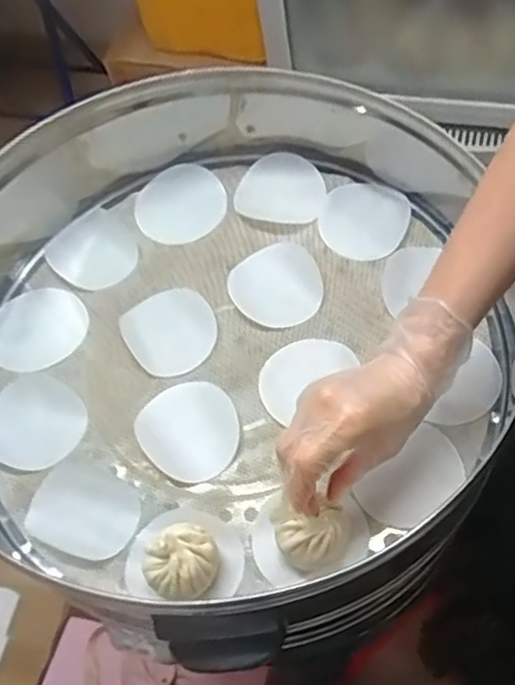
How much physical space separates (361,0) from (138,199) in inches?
33.40

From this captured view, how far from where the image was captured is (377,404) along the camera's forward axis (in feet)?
1.372

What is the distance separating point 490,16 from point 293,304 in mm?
970

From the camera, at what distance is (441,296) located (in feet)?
1.440

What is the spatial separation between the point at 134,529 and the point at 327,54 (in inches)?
44.01

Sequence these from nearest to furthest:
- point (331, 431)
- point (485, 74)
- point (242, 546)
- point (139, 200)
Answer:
point (331, 431) < point (242, 546) < point (139, 200) < point (485, 74)

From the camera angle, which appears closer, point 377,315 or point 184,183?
point 377,315

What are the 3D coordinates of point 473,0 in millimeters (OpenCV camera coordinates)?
(418, -642, 1295)

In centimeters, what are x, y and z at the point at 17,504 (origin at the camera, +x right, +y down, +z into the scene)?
(-20.6, 14.3, 56.2)

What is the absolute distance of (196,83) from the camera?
0.663 m

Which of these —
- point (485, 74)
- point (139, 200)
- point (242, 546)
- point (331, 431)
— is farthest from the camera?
point (485, 74)

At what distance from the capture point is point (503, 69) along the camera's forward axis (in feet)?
4.271

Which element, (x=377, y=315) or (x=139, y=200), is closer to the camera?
(x=377, y=315)

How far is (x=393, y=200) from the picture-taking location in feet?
2.204

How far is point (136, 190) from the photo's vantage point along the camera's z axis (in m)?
0.740

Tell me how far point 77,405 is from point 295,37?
99.6 centimetres

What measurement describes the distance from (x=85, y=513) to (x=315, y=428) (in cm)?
24.0

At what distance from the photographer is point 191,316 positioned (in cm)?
64.1

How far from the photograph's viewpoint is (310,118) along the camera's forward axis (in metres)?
0.723

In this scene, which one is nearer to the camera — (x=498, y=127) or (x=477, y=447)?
(x=477, y=447)

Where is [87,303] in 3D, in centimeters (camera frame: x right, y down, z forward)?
(-16.4, -3.3, 66.6)

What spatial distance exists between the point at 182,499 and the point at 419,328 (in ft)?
0.819

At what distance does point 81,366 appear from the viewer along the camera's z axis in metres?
0.640
